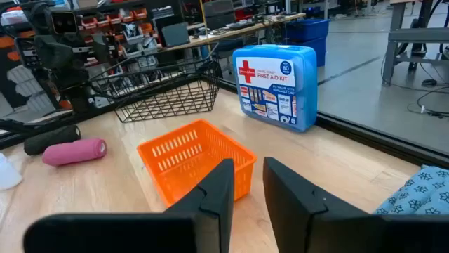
### Find x, y, z, in inches, such that the pink gauze roll is at the fingertip point plus (x, y, z) along the camera axes x forward, y right, z up.
[12.3, -10.7, -0.9]

